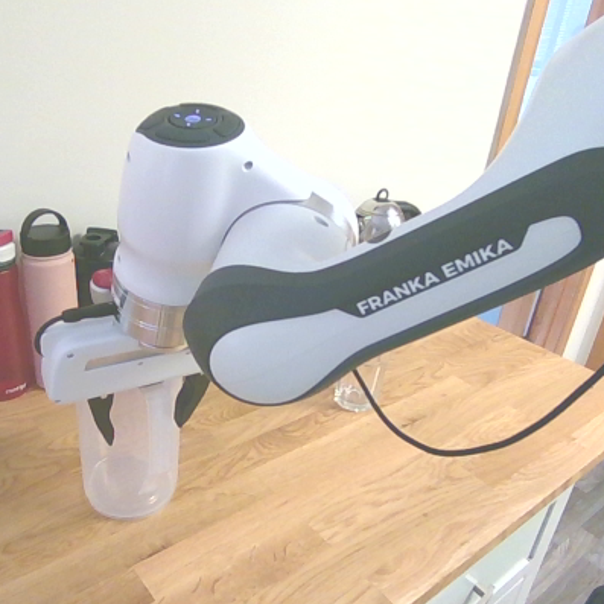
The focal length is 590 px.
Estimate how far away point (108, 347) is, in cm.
48.4
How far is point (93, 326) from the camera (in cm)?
48.0
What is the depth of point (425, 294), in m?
0.31
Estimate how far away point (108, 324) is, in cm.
48.5
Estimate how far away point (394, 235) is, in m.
0.31
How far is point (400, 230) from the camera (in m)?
0.31
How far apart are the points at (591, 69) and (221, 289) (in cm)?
21.6
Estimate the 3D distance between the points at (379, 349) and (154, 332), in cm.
19.4
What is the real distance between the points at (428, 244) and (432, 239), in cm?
0.3
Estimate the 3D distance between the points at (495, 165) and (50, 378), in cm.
35.8
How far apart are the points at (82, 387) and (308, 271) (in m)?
0.26
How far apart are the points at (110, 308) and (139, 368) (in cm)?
7.1
